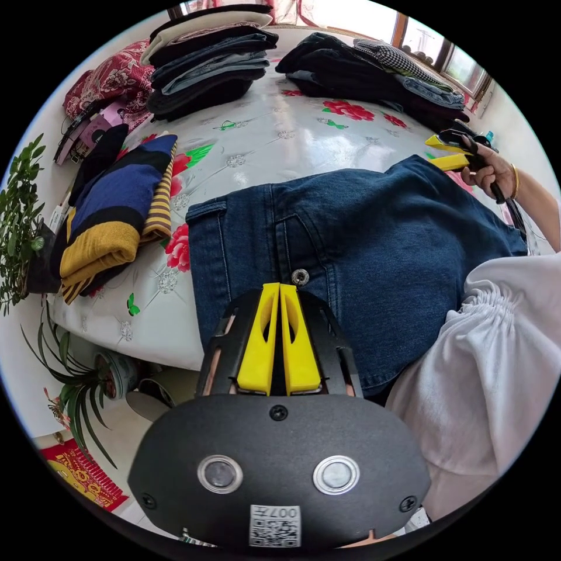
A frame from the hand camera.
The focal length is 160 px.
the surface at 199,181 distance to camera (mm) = 221
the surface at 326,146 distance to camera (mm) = 237
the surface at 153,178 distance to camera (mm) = 157
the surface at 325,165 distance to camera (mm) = 228
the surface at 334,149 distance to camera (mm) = 236
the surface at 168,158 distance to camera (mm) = 173
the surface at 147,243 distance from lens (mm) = 200
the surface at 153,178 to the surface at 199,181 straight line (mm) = 80
